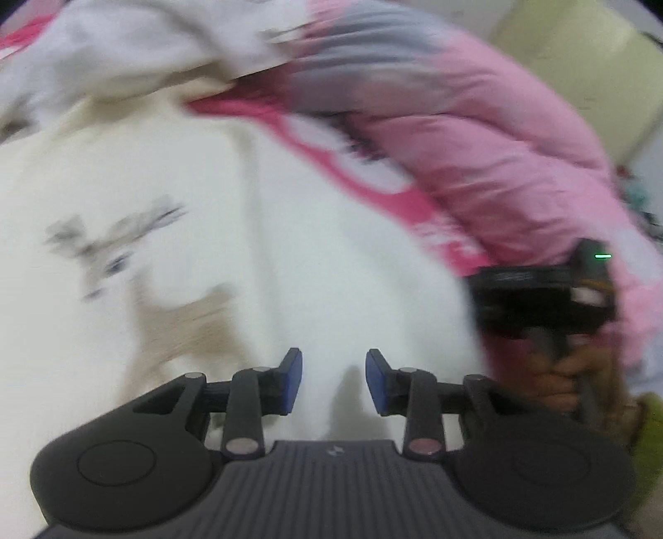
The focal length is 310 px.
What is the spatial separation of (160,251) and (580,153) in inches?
19.87

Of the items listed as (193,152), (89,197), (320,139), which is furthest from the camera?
(320,139)

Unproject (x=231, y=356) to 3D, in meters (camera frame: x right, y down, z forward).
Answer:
(-0.055, 0.043, 0.159)

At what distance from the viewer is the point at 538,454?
0.048 metres

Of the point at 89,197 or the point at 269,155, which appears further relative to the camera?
the point at 269,155

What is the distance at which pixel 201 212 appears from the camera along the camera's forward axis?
206 millimetres

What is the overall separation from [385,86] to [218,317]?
31.3 centimetres

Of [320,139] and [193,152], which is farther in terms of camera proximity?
[320,139]

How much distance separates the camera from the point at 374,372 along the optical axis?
0.379 ft

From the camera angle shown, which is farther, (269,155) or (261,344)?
(269,155)

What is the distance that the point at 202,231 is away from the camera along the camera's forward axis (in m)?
0.198

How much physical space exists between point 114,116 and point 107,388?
10.38 inches

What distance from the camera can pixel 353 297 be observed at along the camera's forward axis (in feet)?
0.648

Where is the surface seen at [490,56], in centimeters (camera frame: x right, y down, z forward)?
(19.0, -26.5, 26.5)

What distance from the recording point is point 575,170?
0.276 metres

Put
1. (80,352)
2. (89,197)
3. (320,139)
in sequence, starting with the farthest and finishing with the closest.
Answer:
(320,139) > (89,197) > (80,352)

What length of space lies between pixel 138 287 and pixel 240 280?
65 millimetres

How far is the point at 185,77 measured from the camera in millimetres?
260

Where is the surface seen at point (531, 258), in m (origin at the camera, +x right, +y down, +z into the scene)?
(0.220, -0.021, 0.292)

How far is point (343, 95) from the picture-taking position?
0.342 m

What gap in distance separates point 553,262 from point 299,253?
27.0 centimetres

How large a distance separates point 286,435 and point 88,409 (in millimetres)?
108

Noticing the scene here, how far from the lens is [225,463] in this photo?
0.181ft
